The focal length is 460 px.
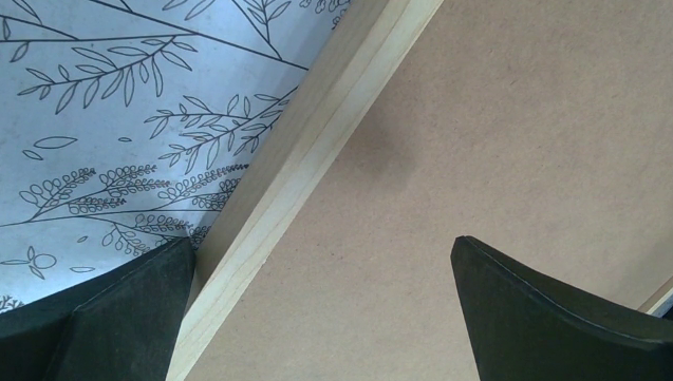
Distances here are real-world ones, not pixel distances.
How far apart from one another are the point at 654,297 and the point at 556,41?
359 millimetres

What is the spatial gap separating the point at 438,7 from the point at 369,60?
29 millimetres

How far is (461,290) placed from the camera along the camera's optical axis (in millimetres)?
140

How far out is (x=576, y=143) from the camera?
8.33 inches

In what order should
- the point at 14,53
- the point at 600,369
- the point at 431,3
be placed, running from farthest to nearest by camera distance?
the point at 431,3
the point at 14,53
the point at 600,369

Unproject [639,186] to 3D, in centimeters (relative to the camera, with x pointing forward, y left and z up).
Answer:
(27.0, -18.0, 0.3)

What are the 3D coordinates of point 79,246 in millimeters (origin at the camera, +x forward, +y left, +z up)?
(132, 76, -16)

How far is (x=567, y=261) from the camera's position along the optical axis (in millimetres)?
284

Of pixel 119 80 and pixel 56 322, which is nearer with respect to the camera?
pixel 56 322

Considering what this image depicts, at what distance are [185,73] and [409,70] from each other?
6.8 centimetres

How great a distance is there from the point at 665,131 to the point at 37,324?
0.29 m

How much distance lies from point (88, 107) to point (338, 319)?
0.455 feet

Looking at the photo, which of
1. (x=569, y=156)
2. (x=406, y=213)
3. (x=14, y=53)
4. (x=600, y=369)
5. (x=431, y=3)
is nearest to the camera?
(x=600, y=369)

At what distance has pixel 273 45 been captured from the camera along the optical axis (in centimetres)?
12.3

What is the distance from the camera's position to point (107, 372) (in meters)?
0.09

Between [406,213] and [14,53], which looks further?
[406,213]

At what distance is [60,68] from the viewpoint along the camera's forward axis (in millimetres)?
103

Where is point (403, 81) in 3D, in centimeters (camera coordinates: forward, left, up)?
(14.5, -2.1, 3.5)

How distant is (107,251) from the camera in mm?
137

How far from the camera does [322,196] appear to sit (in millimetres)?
158

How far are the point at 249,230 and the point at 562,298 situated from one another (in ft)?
0.29

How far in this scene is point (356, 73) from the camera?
12.9 cm

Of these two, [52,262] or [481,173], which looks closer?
[52,262]
